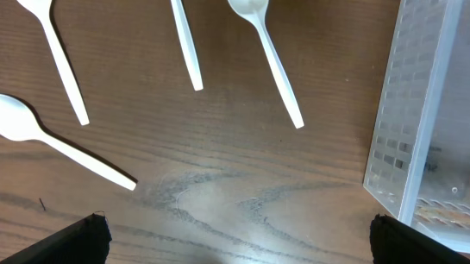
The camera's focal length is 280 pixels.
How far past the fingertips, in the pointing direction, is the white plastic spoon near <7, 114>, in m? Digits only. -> 0.17
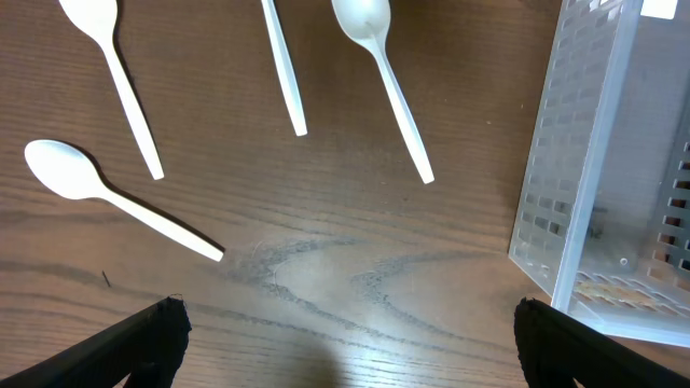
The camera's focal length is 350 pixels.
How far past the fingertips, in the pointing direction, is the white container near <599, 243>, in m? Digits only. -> 0.15
